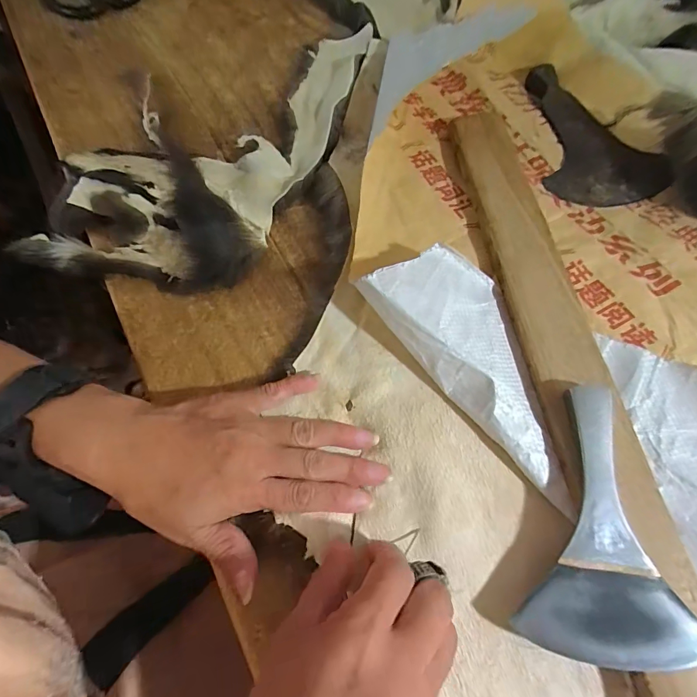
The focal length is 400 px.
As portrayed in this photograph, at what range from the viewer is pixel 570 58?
410mm

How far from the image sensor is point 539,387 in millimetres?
259

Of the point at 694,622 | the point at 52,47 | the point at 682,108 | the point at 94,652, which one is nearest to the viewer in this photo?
the point at 694,622

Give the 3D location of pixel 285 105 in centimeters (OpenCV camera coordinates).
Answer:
(-5.9, -22.6, 37.5)

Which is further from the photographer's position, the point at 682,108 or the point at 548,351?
the point at 682,108

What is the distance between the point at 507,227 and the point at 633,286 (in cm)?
10.3

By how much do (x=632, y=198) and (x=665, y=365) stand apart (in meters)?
0.172

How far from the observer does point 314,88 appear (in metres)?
0.382

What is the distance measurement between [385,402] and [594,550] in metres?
0.138

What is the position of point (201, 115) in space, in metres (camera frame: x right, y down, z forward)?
(-0.143, -0.227, 0.393)

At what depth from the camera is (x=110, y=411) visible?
22.6 centimetres

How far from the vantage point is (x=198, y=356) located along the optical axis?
0.287 metres

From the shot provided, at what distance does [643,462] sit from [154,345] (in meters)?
0.324

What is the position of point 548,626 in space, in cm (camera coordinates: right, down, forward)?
(10.1, 14.0, 20.4)

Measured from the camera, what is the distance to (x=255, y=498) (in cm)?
23.0

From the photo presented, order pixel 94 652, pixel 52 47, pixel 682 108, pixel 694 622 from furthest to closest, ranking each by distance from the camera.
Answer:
pixel 52 47
pixel 682 108
pixel 94 652
pixel 694 622

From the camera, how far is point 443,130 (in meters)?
0.370

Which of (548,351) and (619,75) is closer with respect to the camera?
(548,351)

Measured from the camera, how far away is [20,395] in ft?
0.692

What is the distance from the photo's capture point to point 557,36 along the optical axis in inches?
16.02

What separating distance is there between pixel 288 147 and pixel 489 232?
0.631 feet

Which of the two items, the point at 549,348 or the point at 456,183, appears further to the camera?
the point at 456,183

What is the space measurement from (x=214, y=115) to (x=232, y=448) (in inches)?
13.08
